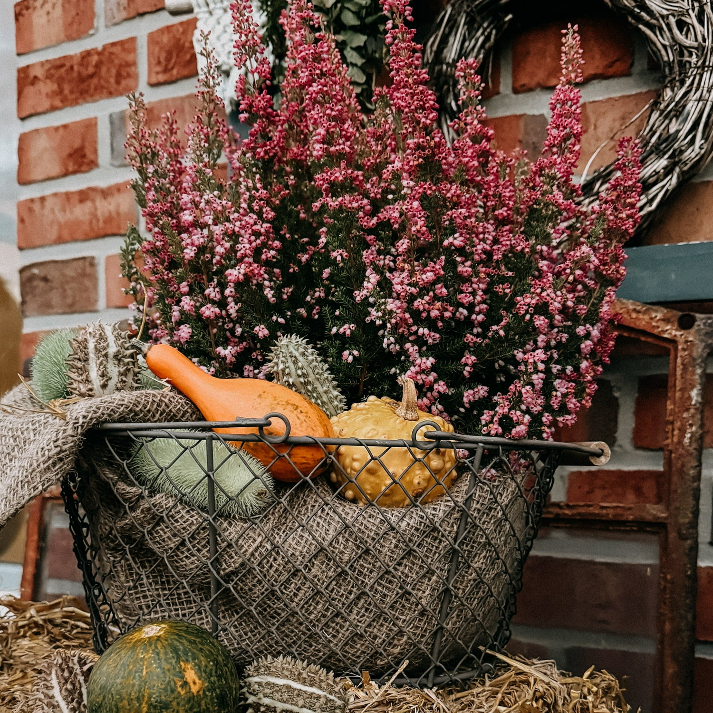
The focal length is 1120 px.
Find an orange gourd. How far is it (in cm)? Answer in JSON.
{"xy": [248, 407], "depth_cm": 82.4}
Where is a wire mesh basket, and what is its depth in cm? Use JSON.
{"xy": [315, 546], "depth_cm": 79.3}
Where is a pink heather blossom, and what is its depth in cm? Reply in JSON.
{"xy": [381, 235], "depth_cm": 89.4}
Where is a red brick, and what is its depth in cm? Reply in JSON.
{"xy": [589, 596], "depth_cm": 107.1}
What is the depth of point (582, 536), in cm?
106.8
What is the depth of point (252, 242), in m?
0.922
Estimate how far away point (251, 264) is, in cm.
91.4
